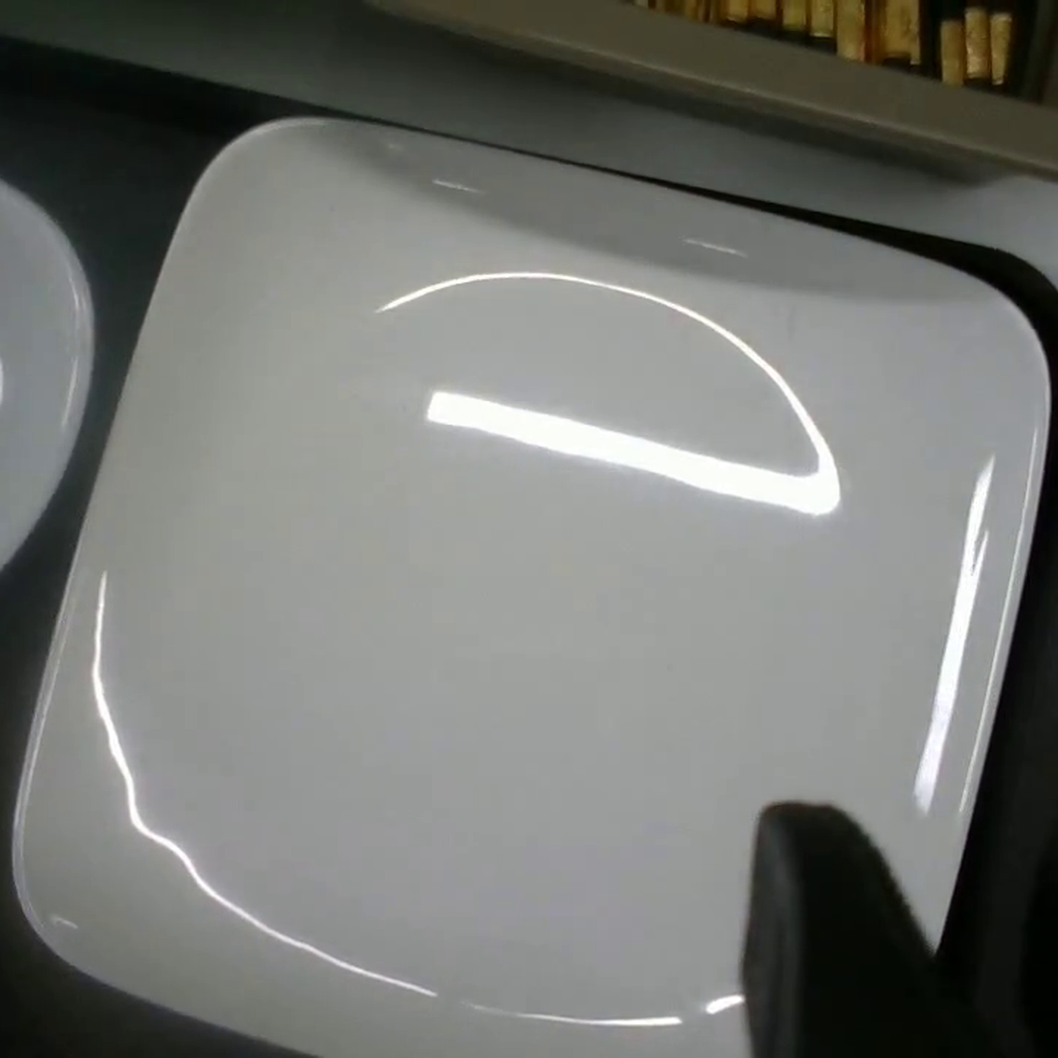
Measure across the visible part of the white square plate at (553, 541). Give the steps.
Actual size ≈ 24.2 cm
Edge pixels: (86, 527), (985, 738)
Apparent size = √((985 - 86)² + (738 - 527)²) = 923 px
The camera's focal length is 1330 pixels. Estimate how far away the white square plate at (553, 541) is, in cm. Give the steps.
Depth = focal length · actual size / apparent size = 1330 · 24.2 / 923 = 34.9 cm
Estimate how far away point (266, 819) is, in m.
0.35
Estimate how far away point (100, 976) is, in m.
0.34
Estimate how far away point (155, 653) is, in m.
0.35
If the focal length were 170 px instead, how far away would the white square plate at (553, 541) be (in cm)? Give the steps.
Depth = focal length · actual size / apparent size = 170 · 24.2 / 923 = 4.5 cm
